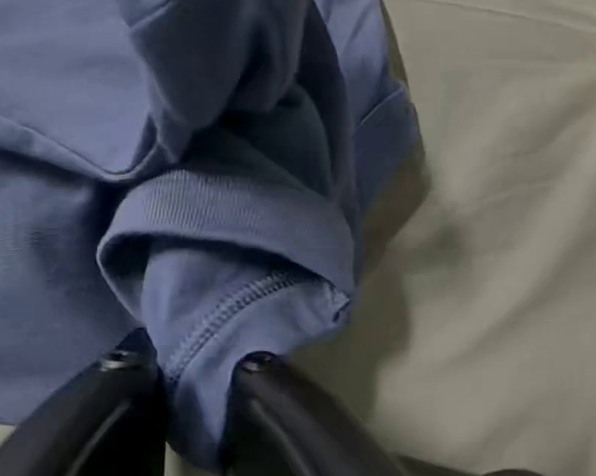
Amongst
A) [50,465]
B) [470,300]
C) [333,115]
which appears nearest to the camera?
[50,465]

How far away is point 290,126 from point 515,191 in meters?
0.104

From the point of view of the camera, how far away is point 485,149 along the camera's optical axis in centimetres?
16.3

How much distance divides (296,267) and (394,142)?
2.80 inches

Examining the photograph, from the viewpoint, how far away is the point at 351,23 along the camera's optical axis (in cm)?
16.2

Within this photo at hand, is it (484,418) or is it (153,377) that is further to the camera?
(484,418)

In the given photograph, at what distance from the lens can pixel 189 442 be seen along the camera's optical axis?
0.310 ft

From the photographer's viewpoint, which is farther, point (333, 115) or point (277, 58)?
point (333, 115)

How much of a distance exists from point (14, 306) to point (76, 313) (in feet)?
0.060

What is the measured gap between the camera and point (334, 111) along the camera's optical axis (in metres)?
0.115

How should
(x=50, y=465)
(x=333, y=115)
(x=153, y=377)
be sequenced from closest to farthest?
(x=50, y=465) < (x=153, y=377) < (x=333, y=115)

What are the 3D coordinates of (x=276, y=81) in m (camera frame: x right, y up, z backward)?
(-0.004, 0.034, -0.090)

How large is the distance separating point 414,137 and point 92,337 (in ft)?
0.414

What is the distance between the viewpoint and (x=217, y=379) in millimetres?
91

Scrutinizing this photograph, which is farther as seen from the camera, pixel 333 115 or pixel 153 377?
pixel 333 115

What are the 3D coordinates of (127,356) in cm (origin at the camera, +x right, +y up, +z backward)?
(-3.5, -2.7, -8.7)

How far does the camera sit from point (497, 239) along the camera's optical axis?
0.486ft

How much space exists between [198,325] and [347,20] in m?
0.136

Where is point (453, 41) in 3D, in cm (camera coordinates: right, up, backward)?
(7.9, 8.9, -18.6)

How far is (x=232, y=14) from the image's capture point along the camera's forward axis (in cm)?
7.3

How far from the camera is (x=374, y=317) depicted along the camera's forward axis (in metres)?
0.130

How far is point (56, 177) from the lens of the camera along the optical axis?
10.2 cm

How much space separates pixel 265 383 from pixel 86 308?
2.21 inches
